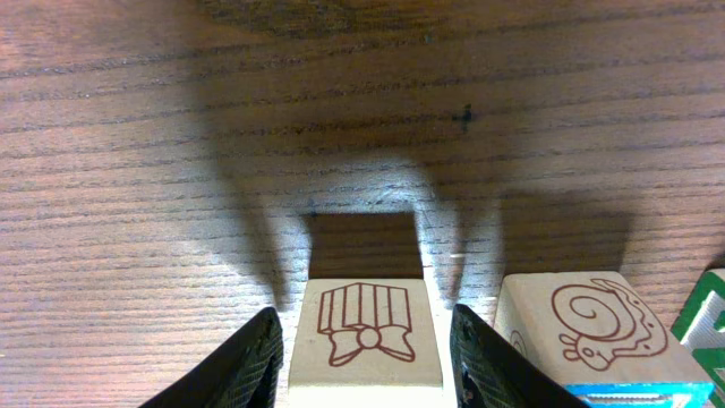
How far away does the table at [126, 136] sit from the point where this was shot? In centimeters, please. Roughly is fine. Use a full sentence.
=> The table at [126, 136] lies at roughly 8 centimeters from the camera.
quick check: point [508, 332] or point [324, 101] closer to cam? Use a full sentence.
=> Between point [508, 332] and point [324, 101], the lens is nearest to point [324, 101].
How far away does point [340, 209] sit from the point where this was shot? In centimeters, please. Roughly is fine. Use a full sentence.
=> Measured from the camera, point [340, 209] is 8 centimeters away.
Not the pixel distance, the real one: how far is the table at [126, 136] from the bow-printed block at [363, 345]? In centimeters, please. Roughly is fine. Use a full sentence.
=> The table at [126, 136] and the bow-printed block at [363, 345] sit about 7 centimeters from each other.
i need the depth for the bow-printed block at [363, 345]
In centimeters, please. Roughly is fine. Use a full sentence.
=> From the viewpoint of this photo, the bow-printed block at [363, 345] is 8 centimeters away.
